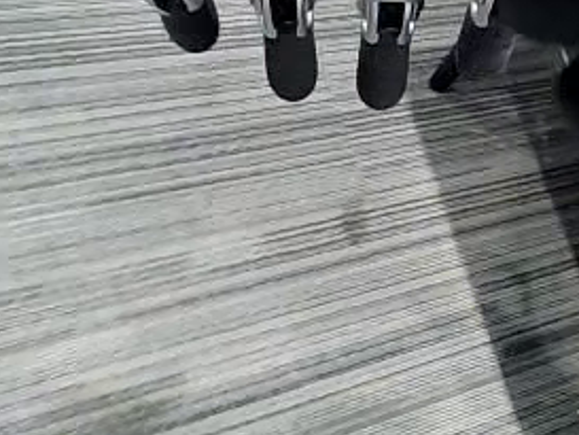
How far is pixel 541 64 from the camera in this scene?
2.493 feet

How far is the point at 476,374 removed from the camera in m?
0.664

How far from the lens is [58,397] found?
0.574 m

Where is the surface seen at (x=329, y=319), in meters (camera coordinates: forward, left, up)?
(0.640, -0.039, -0.097)

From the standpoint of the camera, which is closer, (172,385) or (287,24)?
(287,24)

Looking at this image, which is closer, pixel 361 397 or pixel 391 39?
pixel 391 39

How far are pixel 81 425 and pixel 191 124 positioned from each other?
0.279 m

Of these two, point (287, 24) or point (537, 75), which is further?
point (537, 75)

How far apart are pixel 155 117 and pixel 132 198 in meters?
0.082

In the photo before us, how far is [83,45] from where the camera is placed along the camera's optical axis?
642 millimetres

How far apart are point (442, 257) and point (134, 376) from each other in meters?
0.316

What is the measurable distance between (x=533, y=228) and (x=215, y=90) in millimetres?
374

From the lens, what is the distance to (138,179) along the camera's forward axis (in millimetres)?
627

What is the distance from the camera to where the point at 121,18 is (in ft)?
2.151

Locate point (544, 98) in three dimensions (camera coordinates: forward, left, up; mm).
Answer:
(751, -301, 141)

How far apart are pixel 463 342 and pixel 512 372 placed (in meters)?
0.062

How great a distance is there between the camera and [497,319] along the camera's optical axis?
2.234ft

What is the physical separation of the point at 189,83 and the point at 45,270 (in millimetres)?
215

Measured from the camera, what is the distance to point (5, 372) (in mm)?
570

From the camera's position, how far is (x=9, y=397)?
567mm

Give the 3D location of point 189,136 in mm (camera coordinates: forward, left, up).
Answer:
(646, 95, 78)
